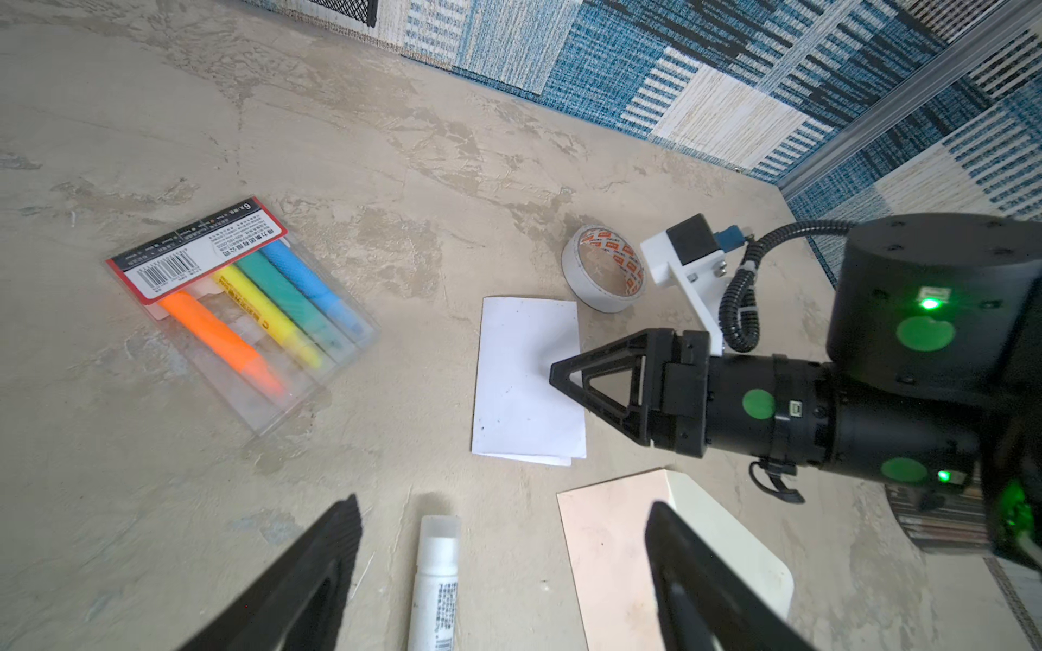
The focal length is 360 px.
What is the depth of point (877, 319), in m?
0.156
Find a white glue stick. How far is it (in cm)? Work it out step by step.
Position in the image: (435, 592)
Edges: (414, 582), (458, 585)
Span in pixels = √((458 − 414)² + (585 − 582)²) = 44 px
True span ≈ 2.5 cm
Depth = focal length × true span ÷ span in pixels = 360 × 2.5 ÷ 44 = 20.5 cm
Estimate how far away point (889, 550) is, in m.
0.392
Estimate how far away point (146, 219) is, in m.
0.250
